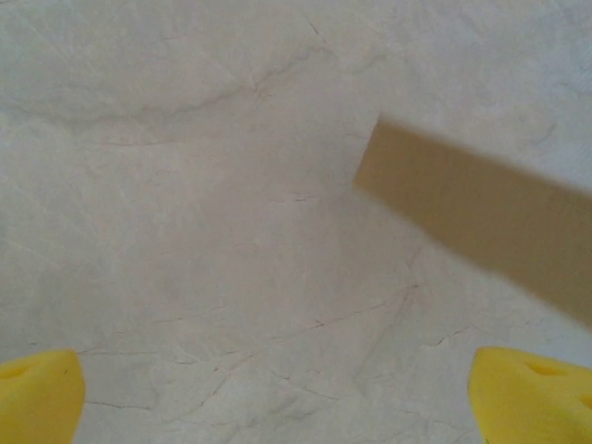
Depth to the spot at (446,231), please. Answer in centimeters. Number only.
19.8
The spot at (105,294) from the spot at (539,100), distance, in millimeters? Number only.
479
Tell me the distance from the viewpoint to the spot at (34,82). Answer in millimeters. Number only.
186
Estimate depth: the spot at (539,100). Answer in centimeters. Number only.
48.2
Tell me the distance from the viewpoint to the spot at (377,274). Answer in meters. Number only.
0.317
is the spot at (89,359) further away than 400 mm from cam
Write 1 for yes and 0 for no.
0
